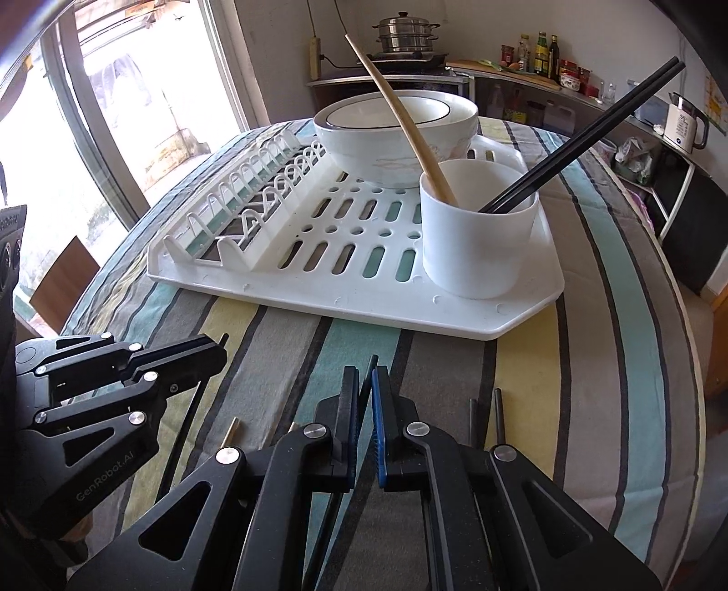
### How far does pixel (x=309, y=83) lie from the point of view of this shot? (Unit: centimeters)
Approx. 97.5 cm

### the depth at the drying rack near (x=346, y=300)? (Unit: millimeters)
Approx. 170 mm

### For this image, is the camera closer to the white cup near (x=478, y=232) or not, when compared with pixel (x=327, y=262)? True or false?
True

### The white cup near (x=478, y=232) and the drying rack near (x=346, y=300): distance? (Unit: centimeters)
Approx. 8.7 cm

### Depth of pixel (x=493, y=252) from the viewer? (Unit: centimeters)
Approx. 12.9 cm

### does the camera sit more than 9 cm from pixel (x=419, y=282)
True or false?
True

